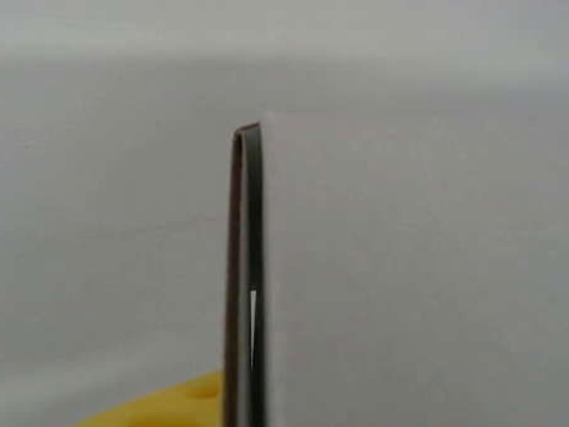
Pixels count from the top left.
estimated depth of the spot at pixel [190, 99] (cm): 28.4
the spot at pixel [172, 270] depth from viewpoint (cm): 23.8
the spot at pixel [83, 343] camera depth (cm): 21.0
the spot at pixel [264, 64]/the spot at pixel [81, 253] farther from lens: spot at pixel [264, 64]
